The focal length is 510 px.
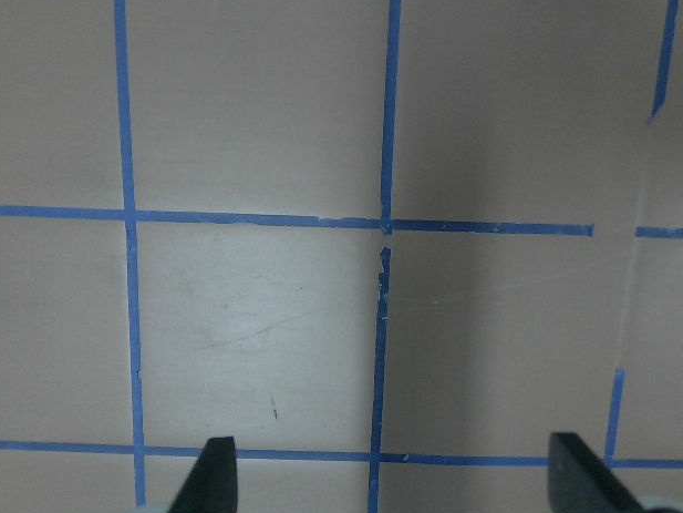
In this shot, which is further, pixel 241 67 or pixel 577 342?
pixel 577 342

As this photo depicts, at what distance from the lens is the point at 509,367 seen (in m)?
0.51

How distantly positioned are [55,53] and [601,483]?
0.52m

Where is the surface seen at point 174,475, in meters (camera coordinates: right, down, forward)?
(-0.172, 0.226, 0.529)

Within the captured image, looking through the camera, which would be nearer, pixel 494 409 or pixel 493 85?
pixel 493 85

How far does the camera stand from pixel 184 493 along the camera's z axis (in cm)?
11.5

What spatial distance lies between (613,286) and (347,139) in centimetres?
29.1

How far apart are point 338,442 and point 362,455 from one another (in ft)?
0.10

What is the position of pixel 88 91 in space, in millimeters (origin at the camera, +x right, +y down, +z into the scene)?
(-226, -147, 463)

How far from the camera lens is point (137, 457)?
1.724 feet

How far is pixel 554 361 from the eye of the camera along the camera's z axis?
1.651 ft

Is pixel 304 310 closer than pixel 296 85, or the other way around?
pixel 296 85

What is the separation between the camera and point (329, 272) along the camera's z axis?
0.49 metres

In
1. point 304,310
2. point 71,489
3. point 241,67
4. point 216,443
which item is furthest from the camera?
point 71,489

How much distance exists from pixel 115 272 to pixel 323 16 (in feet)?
0.99

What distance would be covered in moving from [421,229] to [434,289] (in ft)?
0.20

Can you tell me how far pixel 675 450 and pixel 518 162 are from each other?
34.2cm

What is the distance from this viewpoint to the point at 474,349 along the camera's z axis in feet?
1.65

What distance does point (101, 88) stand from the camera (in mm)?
462

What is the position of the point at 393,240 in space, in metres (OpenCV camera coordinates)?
(0.049, -0.015, 0.484)

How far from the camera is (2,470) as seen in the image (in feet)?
1.74

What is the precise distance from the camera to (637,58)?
0.45 meters

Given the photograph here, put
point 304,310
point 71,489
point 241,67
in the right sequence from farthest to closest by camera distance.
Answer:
1. point 71,489
2. point 304,310
3. point 241,67
